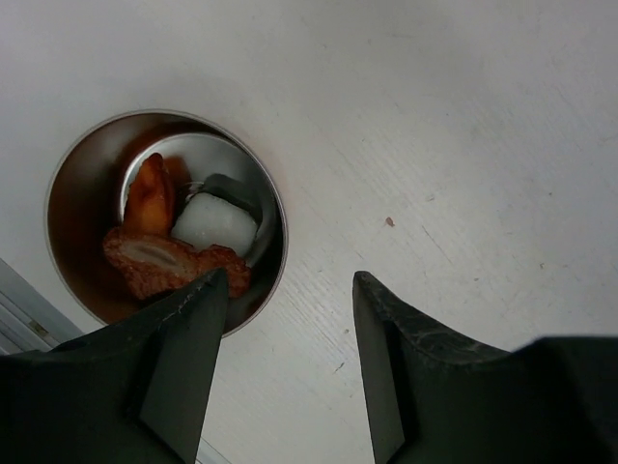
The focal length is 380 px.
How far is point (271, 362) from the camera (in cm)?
26.6
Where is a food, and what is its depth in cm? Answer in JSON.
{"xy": [209, 221], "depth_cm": 20.6}
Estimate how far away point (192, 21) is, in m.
0.212
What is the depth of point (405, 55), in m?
0.216
